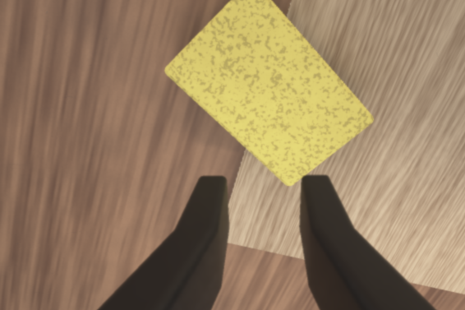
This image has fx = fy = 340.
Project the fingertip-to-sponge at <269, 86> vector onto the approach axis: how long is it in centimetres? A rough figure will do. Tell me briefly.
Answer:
8cm ahead.
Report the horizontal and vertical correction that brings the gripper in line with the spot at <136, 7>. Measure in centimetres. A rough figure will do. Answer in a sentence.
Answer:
The move is 7cm to the left and 5cm up.
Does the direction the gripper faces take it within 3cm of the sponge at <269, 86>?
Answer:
yes
